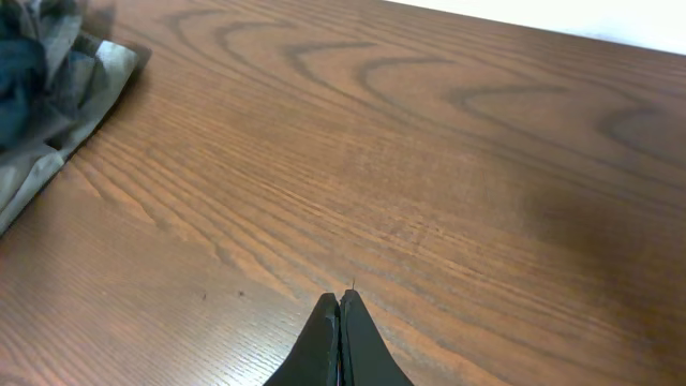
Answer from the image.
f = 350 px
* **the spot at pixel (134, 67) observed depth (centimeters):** 45.8
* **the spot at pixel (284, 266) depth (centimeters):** 32.9
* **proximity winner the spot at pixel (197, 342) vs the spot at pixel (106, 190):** spot at pixel (197, 342)
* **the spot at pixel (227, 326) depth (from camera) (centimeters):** 32.0
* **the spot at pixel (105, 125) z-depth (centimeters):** 43.6
